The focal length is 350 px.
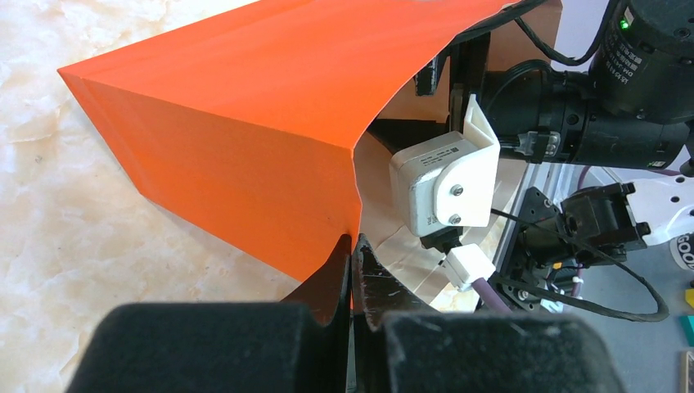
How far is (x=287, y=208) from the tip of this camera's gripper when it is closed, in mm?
33

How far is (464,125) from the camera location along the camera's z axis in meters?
0.180

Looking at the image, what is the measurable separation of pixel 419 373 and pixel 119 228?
1.101 ft

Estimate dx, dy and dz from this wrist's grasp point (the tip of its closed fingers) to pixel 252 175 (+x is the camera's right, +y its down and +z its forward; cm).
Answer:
(-4.5, -2.9, 0.9)

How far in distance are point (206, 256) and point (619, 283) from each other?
643 millimetres

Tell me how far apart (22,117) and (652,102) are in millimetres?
438

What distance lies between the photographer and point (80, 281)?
272mm

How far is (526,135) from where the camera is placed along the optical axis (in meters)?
0.209

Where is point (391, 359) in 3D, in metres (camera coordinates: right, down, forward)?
(0.004, 0.015, 0.032)

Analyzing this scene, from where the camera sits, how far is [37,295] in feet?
0.847

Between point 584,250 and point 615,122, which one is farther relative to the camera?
point 584,250

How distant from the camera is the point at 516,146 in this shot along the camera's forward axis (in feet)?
0.703

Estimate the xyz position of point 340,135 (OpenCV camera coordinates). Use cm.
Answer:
(-0.4, -2.0, 11.5)

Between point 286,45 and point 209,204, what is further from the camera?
point 209,204

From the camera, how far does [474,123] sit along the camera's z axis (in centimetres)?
18.0

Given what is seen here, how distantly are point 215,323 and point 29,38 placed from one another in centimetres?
42.6

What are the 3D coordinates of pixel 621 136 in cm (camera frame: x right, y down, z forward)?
(15.0, -3.4, 19.5)

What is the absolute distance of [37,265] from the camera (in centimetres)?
26.4

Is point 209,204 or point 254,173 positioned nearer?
point 254,173

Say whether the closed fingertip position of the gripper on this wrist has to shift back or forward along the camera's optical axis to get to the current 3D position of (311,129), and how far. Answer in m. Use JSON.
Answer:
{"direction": "back", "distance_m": 0.028}

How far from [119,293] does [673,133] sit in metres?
0.387

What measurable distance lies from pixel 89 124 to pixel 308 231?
0.908ft

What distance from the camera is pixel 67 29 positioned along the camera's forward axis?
333 millimetres

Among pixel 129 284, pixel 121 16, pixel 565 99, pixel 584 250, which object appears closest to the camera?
pixel 565 99

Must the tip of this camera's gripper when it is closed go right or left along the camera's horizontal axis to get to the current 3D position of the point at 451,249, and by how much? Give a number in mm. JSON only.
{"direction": "right", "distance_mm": 51}

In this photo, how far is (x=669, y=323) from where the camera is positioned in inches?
23.79

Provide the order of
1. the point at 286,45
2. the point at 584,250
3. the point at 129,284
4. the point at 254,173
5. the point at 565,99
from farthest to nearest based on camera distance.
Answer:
1. the point at 584,250
2. the point at 129,284
3. the point at 565,99
4. the point at 286,45
5. the point at 254,173
